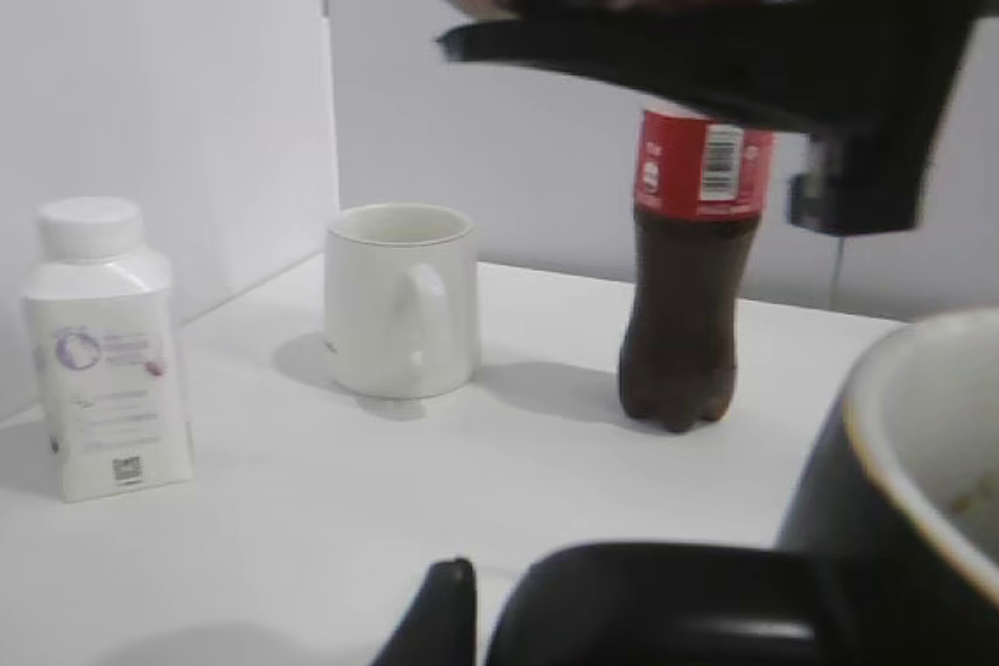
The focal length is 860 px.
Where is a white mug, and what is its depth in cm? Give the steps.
Pixel: (402, 299)
Endpoints: (323, 301), (476, 301)
Size in pixels = 476 - 323 = 153 px
Actual size ≈ 8.5 cm
Distance from the camera = focal length × actual size / size in pixels = 860 × 8.5 / 153 = 47.8 cm
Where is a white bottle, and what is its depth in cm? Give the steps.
Pixel: (100, 352)
Endpoints: (82, 198), (130, 491)
Size in pixels = √((130 - 82)² + (491 - 198)²) = 297 px
Actual size ≈ 12.8 cm
Distance from the camera = focal length × actual size / size in pixels = 860 × 12.8 / 297 = 37.1 cm
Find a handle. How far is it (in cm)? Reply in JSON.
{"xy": [671, 589], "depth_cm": 7.6}
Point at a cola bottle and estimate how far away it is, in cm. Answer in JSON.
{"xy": [689, 283], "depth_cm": 42.6}
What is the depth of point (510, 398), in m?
0.486
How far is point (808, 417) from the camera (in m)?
0.474
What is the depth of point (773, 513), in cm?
38.8
